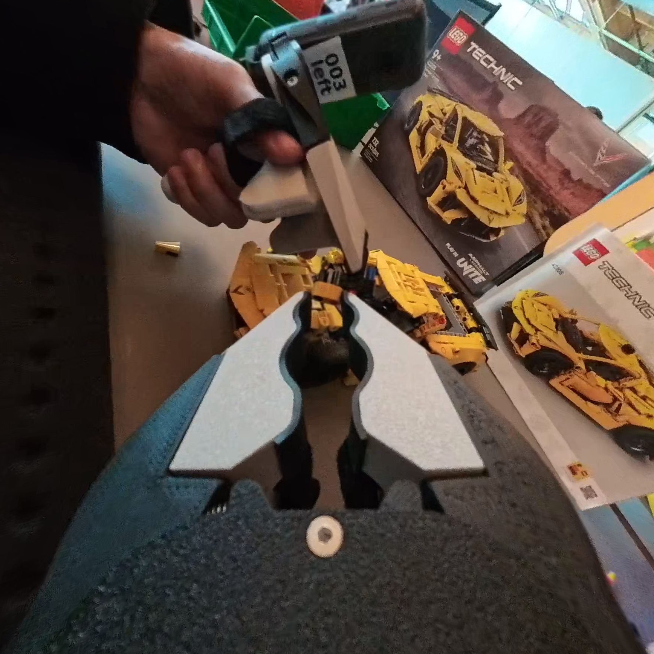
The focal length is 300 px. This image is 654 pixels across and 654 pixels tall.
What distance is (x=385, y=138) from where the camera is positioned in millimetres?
598

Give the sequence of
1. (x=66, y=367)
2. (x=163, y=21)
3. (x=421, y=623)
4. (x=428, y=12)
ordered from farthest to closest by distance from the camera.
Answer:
(x=428, y=12), (x=163, y=21), (x=66, y=367), (x=421, y=623)

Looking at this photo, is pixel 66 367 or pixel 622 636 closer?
pixel 622 636

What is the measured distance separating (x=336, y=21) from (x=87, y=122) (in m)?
0.177

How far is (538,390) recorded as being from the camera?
374mm

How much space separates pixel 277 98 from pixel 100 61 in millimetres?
117

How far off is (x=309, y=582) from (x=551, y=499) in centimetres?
4.8

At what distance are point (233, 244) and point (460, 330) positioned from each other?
24.6 centimetres

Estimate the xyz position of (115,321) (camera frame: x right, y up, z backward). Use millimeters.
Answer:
(-127, 3, -186)

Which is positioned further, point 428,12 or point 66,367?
point 428,12

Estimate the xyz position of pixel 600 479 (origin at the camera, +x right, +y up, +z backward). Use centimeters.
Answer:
(30.1, -16.8, -32.8)

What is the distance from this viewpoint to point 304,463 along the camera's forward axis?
0.645 feet

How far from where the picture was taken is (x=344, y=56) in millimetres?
201

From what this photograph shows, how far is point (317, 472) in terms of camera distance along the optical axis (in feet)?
0.650

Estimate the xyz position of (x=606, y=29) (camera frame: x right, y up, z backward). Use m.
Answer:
(3.015, 3.185, -3.231)

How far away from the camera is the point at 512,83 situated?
0.455 metres

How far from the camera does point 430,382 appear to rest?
84mm

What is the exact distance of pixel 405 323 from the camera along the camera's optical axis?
0.906 feet

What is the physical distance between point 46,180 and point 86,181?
2.4cm

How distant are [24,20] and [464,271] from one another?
1.806 ft

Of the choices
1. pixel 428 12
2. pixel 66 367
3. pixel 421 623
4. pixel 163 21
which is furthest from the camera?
pixel 428 12

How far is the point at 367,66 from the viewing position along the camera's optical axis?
20.6cm

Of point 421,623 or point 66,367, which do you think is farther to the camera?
point 66,367
